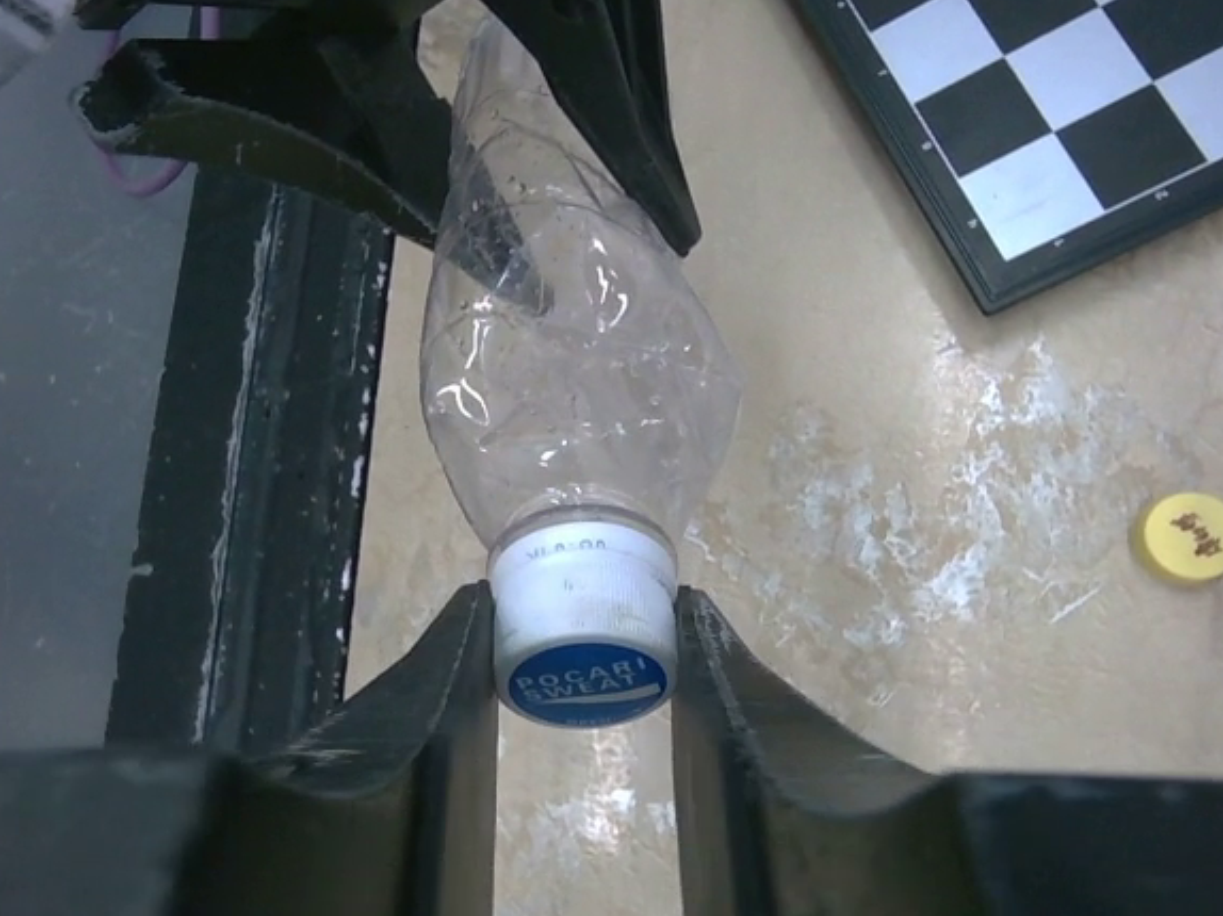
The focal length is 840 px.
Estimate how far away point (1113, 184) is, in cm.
28.6
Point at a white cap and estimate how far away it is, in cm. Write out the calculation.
Pixel: (584, 591)
Edges: (582, 522), (582, 725)
Apparent span = 725 - 522 = 203 px
True span ≈ 3.2 cm
Distance = focal length * true span / apparent span = 840 * 3.2 / 203 = 13.2 cm
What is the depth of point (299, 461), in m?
0.373
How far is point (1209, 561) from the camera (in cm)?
26.8
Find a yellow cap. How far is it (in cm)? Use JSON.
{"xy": [1189, 535], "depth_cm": 27.0}
